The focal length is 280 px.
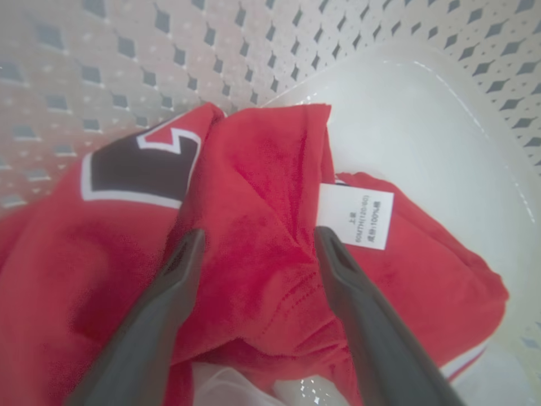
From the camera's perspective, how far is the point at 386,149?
177 millimetres

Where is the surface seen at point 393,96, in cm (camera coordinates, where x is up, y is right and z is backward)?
(6.5, 7.5, -17.0)

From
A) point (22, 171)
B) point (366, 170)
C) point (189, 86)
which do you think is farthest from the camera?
point (366, 170)

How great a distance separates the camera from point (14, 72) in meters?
0.07

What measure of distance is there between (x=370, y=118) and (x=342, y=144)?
2.5cm

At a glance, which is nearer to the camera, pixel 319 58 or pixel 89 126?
pixel 89 126

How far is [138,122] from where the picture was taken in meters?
0.12

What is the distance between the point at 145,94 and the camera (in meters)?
0.12

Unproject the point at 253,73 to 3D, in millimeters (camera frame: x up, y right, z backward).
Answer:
(68, -9, -146)

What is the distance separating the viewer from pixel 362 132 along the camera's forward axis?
0.18 metres

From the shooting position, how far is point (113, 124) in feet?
0.38

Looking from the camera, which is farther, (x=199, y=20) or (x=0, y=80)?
(x=199, y=20)

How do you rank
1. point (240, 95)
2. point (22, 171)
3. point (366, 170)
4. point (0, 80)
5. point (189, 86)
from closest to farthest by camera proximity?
point (0, 80), point (22, 171), point (189, 86), point (240, 95), point (366, 170)

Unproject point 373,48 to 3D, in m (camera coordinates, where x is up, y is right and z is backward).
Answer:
(0.087, 0.058, -0.156)

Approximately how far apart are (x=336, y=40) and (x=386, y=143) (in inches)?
2.68

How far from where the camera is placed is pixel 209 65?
12.4 centimetres

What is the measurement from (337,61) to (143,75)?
0.367 ft

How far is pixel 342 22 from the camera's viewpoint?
5.50 inches

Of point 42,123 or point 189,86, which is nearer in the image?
point 42,123

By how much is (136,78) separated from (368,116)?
0.442 ft

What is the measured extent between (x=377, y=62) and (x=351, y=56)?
0.01 metres

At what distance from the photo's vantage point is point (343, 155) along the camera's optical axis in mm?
173
